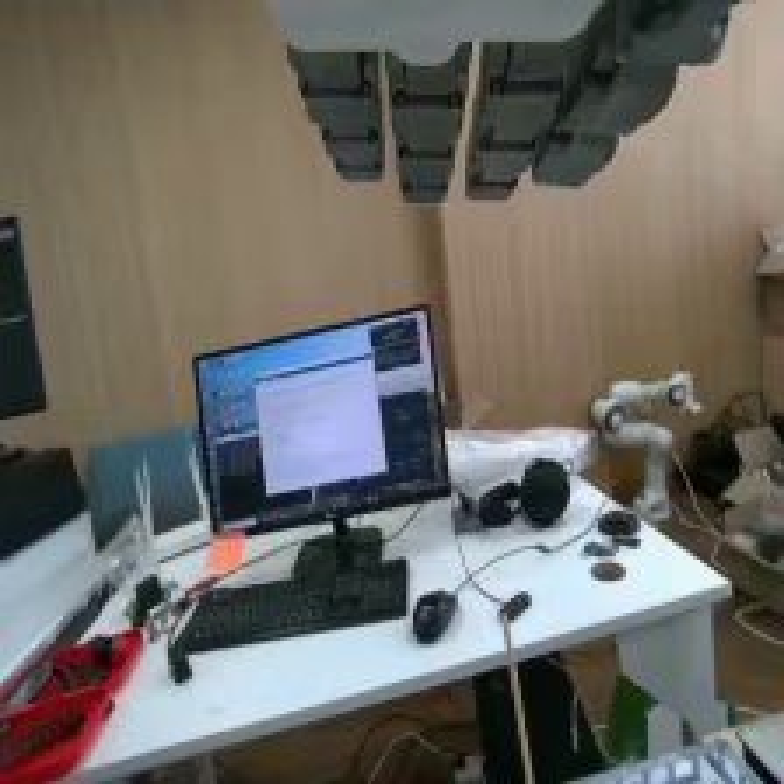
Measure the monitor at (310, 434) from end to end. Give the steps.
True size ≈ 52.6 cm
Edge pixels: (206, 449), (438, 416)
Size in pixels = √((438 - 206)² + (449 - 416)²) = 234 px
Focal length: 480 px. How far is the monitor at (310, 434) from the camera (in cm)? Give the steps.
Distance = focal length × true size / size in pixels = 480 × 52.6 / 234 = 107.9 cm
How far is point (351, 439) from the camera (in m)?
1.066
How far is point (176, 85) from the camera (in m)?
2.672
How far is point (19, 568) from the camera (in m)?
1.021
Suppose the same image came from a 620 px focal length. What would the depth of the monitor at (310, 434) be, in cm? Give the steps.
Distance = focal length × true size / size in pixels = 620 × 52.6 / 234 = 139.4 cm
